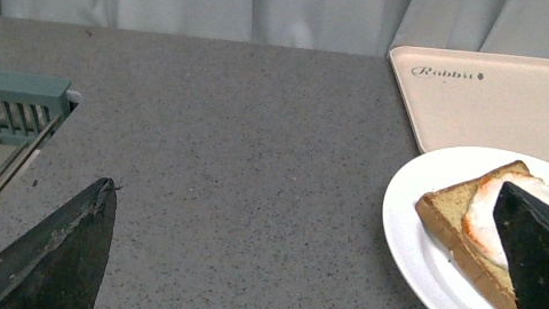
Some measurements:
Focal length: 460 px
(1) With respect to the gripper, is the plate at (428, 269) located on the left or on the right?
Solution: right
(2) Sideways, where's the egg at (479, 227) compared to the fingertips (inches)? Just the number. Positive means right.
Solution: 6.4
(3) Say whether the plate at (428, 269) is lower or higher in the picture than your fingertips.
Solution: lower
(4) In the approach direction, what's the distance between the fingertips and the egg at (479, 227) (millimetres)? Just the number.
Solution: 181
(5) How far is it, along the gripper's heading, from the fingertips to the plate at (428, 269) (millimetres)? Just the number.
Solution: 157
